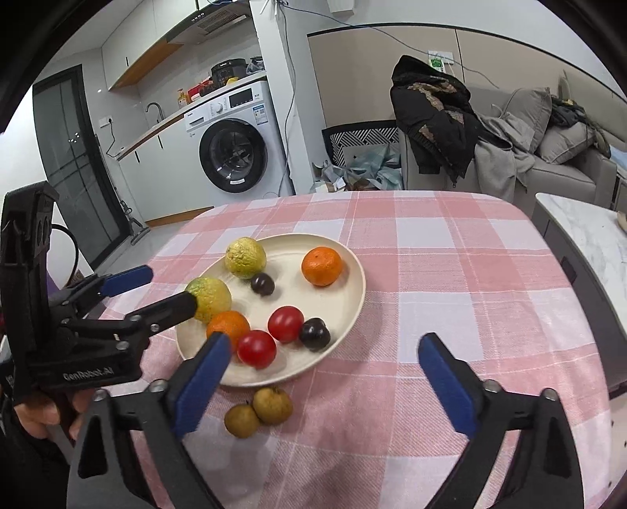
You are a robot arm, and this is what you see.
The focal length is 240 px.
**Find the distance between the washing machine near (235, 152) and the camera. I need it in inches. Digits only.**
53.6

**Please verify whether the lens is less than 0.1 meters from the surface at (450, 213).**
Nope.

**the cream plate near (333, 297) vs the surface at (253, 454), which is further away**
cream plate near (333, 297)

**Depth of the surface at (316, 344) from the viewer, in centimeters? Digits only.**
17.9

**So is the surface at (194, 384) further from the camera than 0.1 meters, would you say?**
Nope.

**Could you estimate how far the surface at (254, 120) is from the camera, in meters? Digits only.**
1.068

